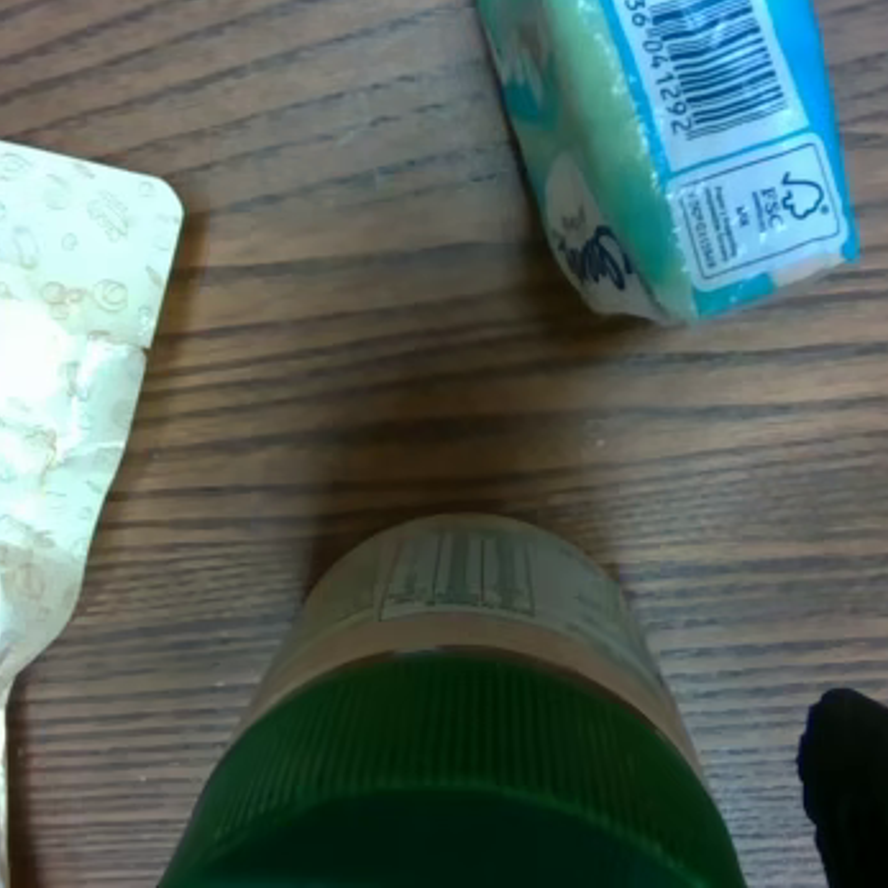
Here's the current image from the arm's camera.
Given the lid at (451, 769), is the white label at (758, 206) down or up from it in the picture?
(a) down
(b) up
b
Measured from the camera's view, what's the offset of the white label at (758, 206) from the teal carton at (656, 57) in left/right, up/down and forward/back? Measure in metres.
Right: 0.011m, down: 0.016m, forward: 0.000m.
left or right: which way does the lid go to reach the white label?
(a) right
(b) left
a
